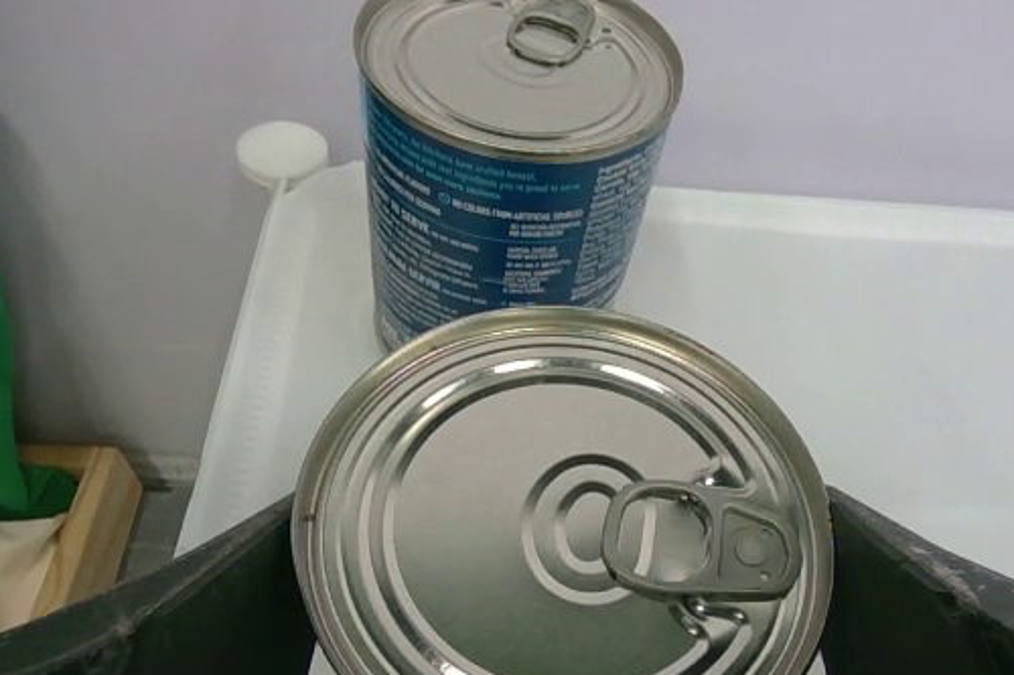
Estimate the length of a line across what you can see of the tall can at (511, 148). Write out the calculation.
Real span ≈ 7.6 cm
Endpoints: (368, 159), (661, 137)
Apparent span = sqrt((661 - 368)^2 + (159 - 137)^2) = 294 px
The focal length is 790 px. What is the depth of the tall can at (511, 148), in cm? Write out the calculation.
Distance = focal length * real span / apparent span = 790 * 7.6 / 294 = 20.4 cm
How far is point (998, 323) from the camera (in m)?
0.325
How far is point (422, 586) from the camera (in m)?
0.112
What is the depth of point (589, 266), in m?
0.223
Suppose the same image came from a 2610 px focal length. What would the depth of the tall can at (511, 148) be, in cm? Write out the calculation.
Distance = focal length * real span / apparent span = 2610 * 7.6 / 294 = 67.5 cm
